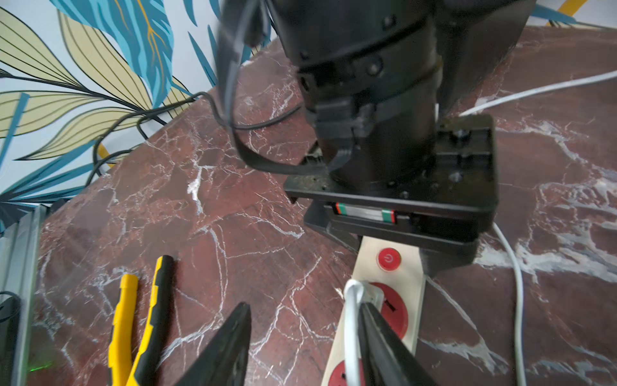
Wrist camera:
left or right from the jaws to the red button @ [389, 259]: Right.
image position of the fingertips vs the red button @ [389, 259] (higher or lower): Lower.
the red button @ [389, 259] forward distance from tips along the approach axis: 6 cm.
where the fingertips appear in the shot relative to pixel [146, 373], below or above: Above.
